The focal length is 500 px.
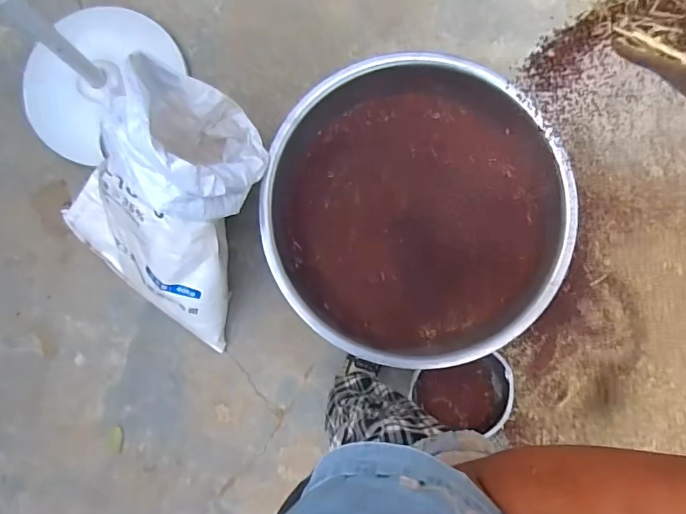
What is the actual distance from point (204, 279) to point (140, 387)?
0.428 metres

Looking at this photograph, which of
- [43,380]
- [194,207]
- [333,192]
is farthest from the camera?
[43,380]

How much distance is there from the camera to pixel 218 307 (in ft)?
4.143

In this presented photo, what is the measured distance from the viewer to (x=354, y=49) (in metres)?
1.386

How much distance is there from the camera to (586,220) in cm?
133.1

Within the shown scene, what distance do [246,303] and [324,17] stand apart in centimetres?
79.7

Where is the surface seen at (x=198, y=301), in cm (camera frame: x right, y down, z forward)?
(-33.2, 10.3, 115.5)

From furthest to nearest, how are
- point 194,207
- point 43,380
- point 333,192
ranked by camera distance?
point 43,380 → point 333,192 → point 194,207

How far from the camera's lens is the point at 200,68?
137.0cm

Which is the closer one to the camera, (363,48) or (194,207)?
(194,207)

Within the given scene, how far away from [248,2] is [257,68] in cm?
16.2

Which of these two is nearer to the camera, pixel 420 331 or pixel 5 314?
pixel 420 331

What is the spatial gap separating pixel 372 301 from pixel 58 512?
103.6 centimetres

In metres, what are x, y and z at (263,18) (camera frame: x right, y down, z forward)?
(-0.207, -0.622, 1.310)

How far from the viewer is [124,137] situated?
32.15 inches

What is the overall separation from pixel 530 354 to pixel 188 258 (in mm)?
886

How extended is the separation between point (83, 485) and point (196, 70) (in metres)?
1.170

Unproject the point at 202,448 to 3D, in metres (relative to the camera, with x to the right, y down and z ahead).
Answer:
(-0.370, 0.504, 1.318)

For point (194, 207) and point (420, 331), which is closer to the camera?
point (194, 207)

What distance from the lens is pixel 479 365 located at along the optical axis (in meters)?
1.294

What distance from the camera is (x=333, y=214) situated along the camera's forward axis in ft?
4.042

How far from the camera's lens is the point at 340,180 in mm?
1260

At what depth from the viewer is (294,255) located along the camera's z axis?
4.078 feet
